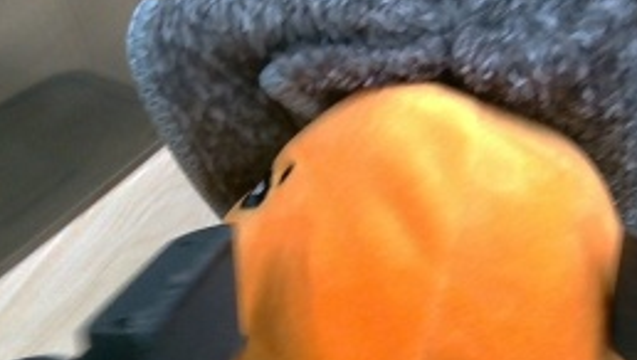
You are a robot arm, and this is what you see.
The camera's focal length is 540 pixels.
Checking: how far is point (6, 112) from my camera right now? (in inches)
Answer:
Approx. 9.2 in
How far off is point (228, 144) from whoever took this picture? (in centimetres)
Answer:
Approx. 13.9 cm
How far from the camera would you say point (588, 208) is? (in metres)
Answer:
Approx. 0.086 m
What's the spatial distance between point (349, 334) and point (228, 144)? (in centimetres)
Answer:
Approx. 7.4 cm
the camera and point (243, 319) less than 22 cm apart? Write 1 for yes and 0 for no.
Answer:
1
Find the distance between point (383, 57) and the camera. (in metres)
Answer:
Approx. 0.115 m
